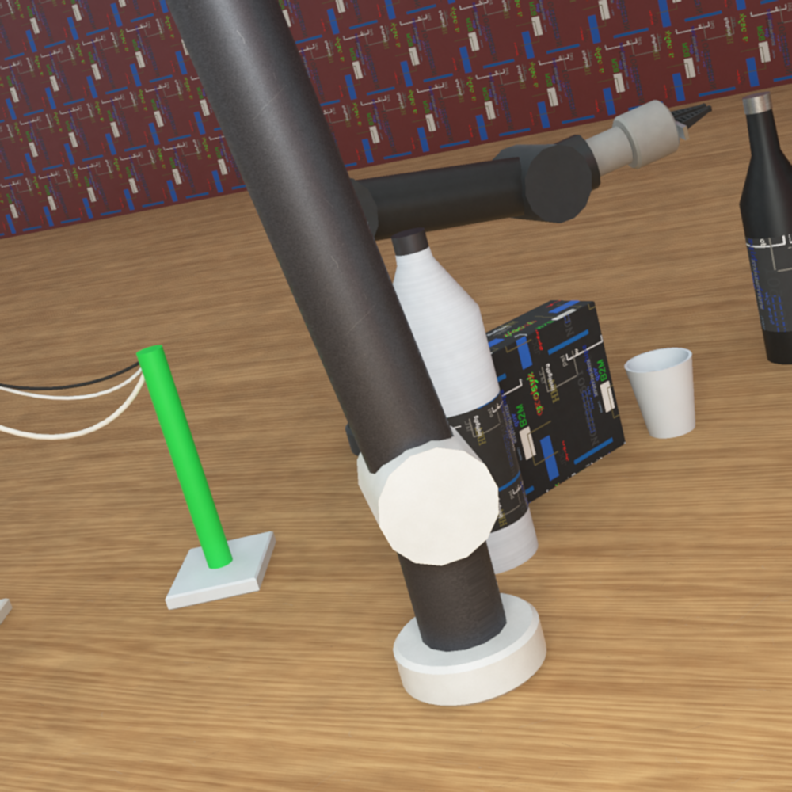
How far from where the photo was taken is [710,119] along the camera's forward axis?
3.24m

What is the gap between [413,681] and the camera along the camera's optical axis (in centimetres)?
95.3

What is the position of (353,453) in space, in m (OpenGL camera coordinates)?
(-0.051, -0.069, -1.524)

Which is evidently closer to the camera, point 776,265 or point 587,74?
point 776,265

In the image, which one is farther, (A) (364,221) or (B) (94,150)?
(B) (94,150)

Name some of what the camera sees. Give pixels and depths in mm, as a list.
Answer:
- cup [664, 390]: 1301 mm

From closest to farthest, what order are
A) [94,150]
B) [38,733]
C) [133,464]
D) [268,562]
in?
[38,733] → [268,562] → [133,464] → [94,150]

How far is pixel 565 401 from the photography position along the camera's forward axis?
4.199 feet

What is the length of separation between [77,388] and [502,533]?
4.315 ft

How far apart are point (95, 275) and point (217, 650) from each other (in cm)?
251.0

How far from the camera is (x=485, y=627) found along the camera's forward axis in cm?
94.9

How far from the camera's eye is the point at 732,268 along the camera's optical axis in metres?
1.88

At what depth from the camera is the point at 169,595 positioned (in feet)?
4.07

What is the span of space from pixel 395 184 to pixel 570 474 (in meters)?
0.41

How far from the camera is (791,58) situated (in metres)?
3.44

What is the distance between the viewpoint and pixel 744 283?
178.3 centimetres

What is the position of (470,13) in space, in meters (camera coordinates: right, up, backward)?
(0.224, 1.156, -3.811)

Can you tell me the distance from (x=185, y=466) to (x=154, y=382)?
9.0 cm
